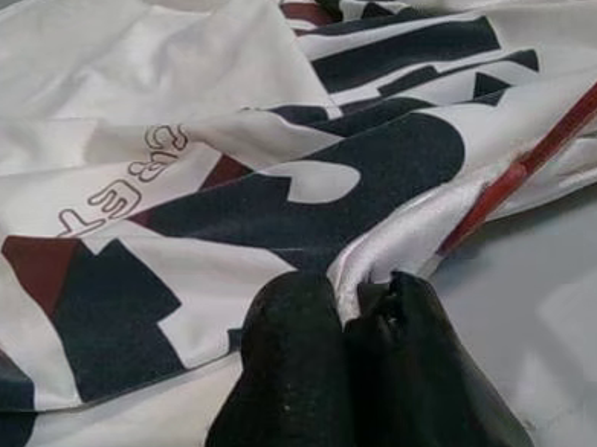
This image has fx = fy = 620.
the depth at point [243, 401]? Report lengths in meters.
0.069 m
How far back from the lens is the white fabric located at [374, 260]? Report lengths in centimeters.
12.7 cm
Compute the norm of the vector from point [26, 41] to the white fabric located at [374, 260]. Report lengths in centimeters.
33.9 cm
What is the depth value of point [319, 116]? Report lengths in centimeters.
21.2 cm
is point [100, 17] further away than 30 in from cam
no
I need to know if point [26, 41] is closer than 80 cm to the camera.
yes
